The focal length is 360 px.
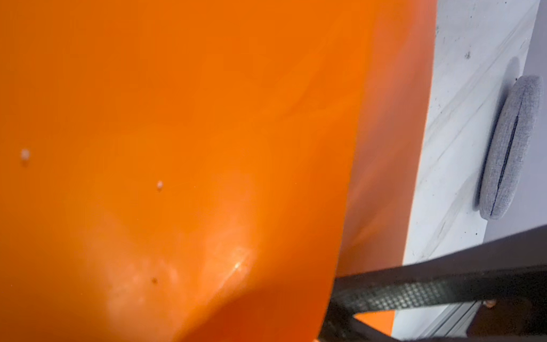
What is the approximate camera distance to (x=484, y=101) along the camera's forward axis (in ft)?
1.40

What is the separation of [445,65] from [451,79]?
2.2cm

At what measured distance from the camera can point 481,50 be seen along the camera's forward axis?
38.6 cm

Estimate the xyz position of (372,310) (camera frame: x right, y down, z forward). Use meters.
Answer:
(0.027, 0.037, 0.102)

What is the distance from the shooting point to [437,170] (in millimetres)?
373

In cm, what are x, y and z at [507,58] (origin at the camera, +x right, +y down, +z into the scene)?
(25.6, -11.2, 45.0)

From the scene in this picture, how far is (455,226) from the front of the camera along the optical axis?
45.0 centimetres

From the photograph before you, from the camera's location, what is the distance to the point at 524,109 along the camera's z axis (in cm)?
44.0

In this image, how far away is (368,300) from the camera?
0.10 meters

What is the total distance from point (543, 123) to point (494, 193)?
0.14 metres

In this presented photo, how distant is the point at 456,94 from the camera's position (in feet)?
1.19

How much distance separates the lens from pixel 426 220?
379mm

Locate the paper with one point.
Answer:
(171,299)
